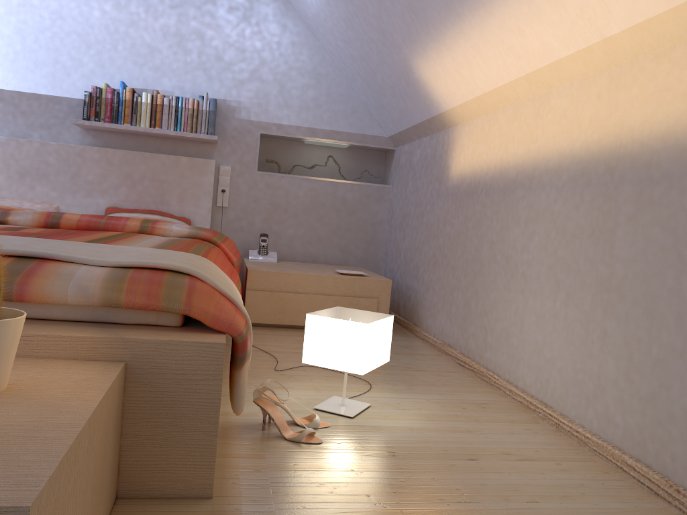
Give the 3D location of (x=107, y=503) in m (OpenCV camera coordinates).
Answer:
(-0.47, 0.49, 1.19)

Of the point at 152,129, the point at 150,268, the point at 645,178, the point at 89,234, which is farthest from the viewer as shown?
the point at 152,129

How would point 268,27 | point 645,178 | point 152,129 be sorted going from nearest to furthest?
1. point 645,178
2. point 152,129
3. point 268,27

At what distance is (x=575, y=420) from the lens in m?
2.01

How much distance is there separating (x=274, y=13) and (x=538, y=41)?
254 cm

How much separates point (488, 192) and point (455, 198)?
1.34ft

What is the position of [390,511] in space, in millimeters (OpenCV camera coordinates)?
(107, 582, 1364)

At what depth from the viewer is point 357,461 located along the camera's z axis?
163 centimetres

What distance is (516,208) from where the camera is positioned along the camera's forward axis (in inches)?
100.0

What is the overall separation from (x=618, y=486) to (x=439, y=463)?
0.49 metres

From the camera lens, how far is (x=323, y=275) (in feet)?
11.4

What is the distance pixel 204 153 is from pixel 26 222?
148cm

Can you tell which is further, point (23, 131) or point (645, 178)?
point (23, 131)

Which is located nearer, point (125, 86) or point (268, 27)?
point (125, 86)

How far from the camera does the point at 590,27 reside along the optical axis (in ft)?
6.32

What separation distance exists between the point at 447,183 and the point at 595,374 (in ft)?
5.43

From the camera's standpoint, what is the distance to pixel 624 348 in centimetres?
180

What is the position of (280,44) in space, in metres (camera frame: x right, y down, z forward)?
(-0.45, -1.52, 4.25)

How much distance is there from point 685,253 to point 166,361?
135 cm

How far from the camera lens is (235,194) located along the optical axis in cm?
427

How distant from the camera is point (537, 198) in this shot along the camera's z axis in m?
2.37

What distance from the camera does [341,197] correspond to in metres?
4.42

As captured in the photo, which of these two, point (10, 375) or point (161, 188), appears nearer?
point (10, 375)
